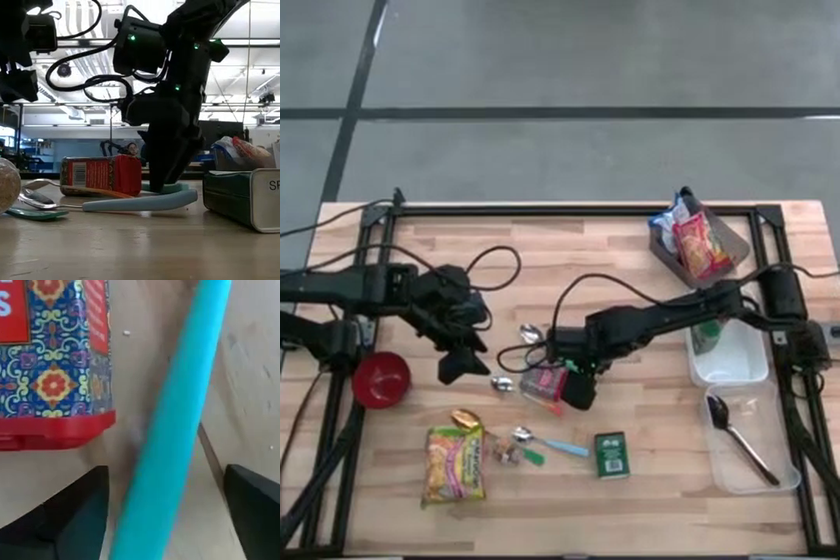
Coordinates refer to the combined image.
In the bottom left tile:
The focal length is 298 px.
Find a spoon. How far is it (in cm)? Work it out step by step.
Pixel: (165, 424)
Edges: (149, 421), (195, 436)
Span in pixels = sqrt((195 - 149)^2 + (436 - 421)^2) = 48 px
Real span ≈ 1.5 cm
Distance = focal length * real span / span in pixels = 298 * 1.5 / 48 = 9.3 cm
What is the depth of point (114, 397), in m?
0.104
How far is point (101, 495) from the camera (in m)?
0.090
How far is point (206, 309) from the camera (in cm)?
8.8
